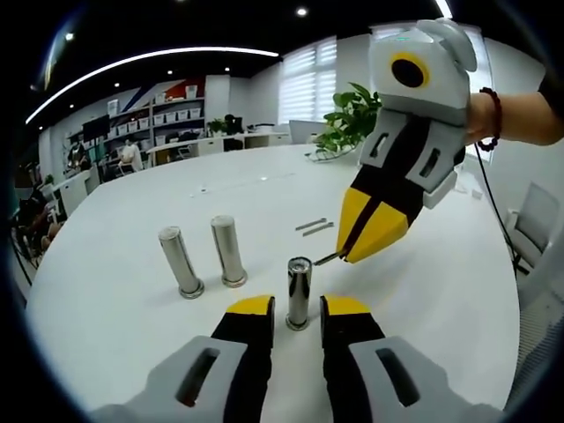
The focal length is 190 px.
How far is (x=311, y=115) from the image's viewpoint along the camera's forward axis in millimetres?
3394

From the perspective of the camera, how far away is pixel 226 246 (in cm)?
14.2

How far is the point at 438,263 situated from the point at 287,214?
0.235m

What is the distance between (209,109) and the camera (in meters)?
4.405

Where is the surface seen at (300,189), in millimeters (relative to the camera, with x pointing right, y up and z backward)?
(15, 51, -398)

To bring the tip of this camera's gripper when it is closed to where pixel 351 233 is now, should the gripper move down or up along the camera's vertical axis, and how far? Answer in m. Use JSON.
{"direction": "up", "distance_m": 0.045}

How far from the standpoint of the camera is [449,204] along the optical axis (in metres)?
0.371

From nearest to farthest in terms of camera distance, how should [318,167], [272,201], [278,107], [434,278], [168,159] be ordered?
[434,278], [272,201], [318,167], [168,159], [278,107]

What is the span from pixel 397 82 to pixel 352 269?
0.582ft

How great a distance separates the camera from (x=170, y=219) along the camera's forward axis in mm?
265

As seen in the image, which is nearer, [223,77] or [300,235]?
[300,235]

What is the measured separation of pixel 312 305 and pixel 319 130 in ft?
6.021

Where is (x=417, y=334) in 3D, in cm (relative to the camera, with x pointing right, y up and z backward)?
(10.3, -10.0, -10.5)

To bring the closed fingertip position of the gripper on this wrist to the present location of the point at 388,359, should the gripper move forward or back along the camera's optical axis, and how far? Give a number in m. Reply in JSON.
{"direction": "back", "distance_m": 0.071}

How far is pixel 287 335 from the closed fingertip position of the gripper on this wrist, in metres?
0.033

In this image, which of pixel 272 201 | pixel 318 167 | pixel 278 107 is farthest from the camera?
pixel 278 107

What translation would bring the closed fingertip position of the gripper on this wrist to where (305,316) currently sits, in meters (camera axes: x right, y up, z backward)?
(0.005, -0.017, -0.006)

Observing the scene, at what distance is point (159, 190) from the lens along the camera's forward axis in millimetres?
396

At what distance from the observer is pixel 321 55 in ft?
8.805

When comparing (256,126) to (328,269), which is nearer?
(328,269)

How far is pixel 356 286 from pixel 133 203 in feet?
1.596

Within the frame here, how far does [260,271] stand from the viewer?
7.09 inches

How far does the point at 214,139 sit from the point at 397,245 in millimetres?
3029

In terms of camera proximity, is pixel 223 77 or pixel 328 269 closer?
pixel 328 269

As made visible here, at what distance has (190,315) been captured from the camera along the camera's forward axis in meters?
0.123

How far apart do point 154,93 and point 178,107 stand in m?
0.945

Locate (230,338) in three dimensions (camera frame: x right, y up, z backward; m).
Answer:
(-0.026, -0.053, -0.062)
